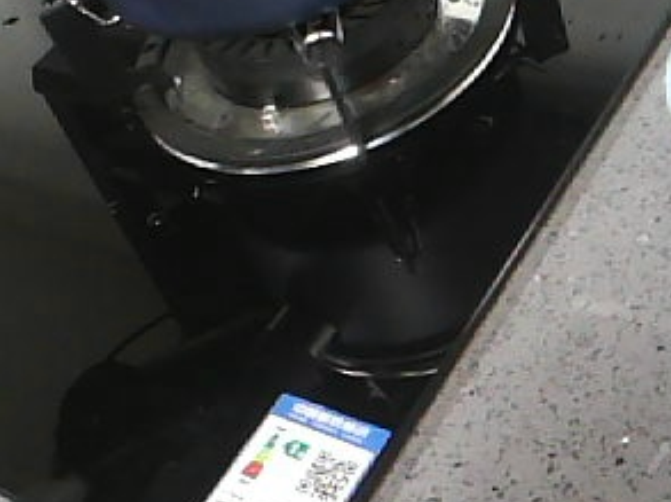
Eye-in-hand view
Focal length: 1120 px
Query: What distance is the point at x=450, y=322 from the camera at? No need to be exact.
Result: 37 centimetres.
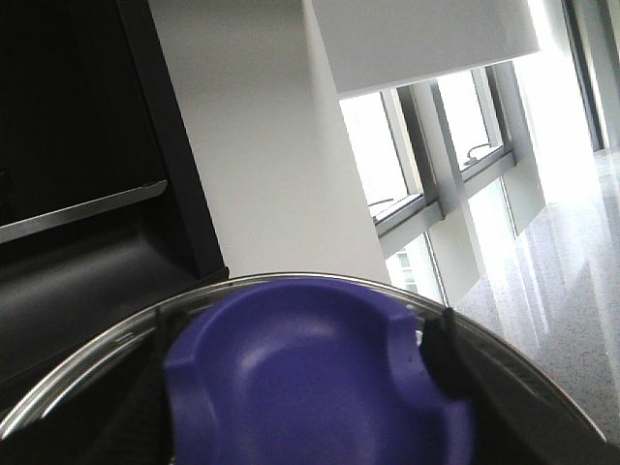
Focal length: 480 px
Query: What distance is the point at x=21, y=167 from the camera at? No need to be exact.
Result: 41 centimetres.
